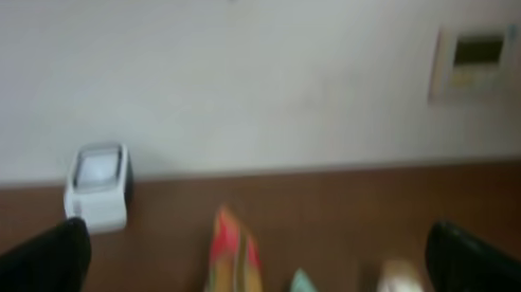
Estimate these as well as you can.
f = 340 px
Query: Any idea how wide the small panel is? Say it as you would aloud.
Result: Thirteen centimetres
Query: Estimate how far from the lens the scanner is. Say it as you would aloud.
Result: Fifty-four centimetres
